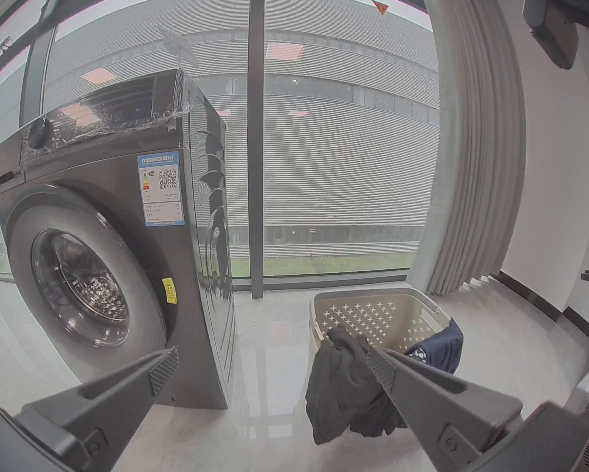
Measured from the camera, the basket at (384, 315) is 62 centimeters away.
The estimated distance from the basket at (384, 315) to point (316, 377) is 37 centimeters.
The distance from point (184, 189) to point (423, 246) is 130 centimeters.
